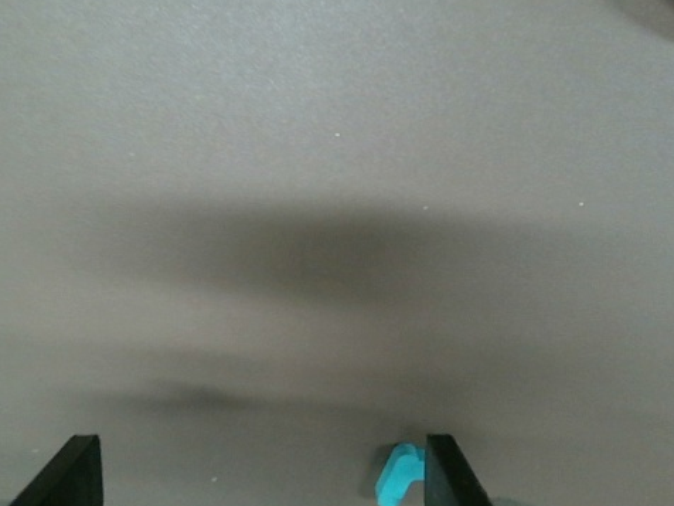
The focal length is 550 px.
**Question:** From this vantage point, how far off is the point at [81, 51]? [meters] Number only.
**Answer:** 0.176

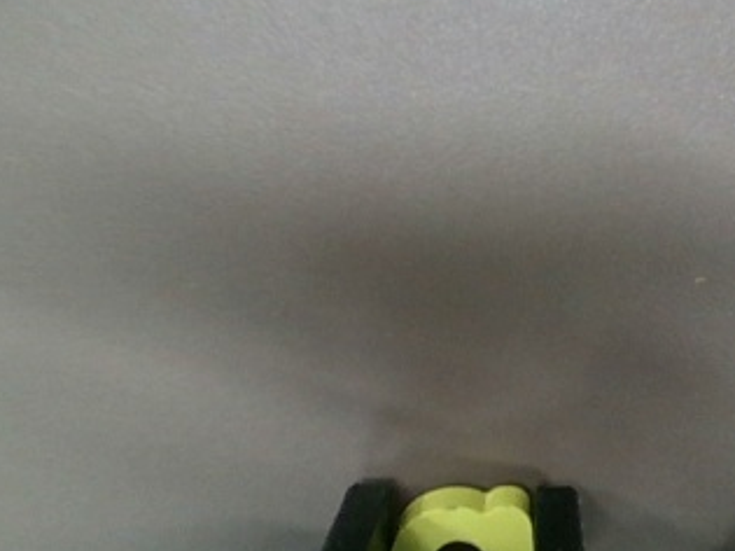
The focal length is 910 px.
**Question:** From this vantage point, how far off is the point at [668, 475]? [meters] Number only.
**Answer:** 0.156

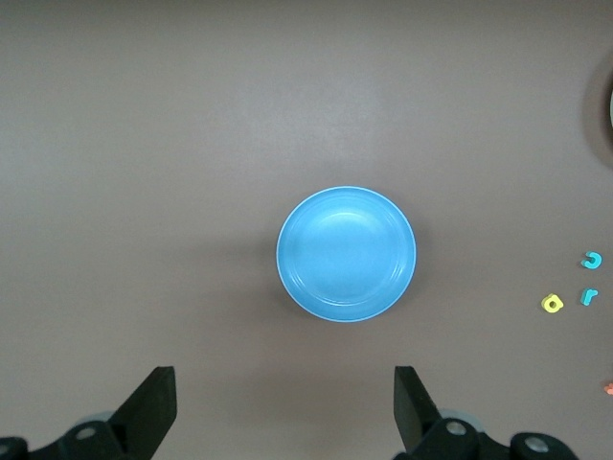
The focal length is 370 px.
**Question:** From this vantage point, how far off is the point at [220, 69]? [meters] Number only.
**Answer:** 0.513

